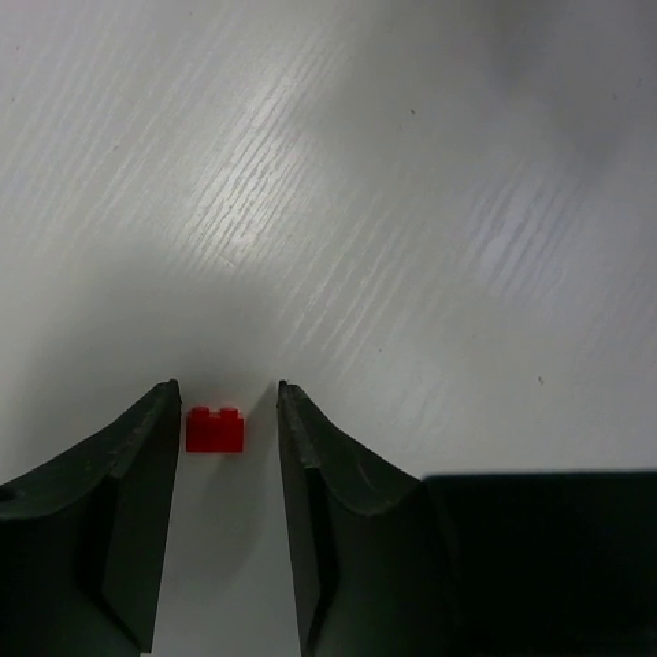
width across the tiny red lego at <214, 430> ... 0.015 m
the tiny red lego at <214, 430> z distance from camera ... 0.144 m
